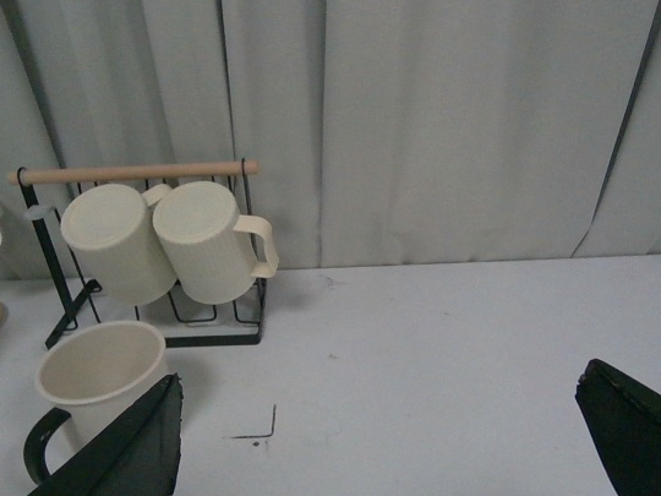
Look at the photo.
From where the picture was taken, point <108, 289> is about 46.7 cm away.
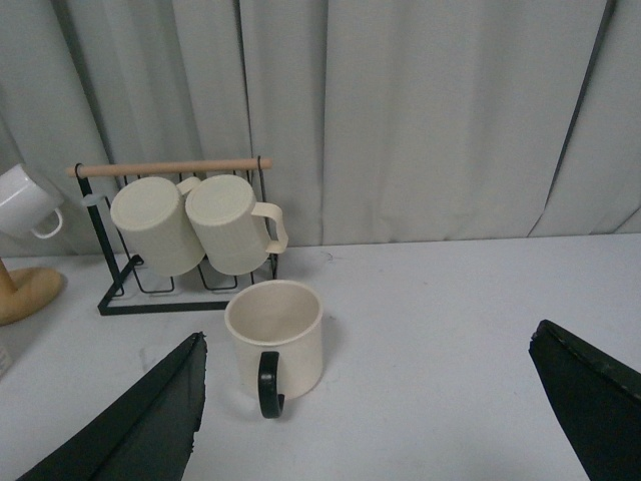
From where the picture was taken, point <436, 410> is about 38.5 cm away.
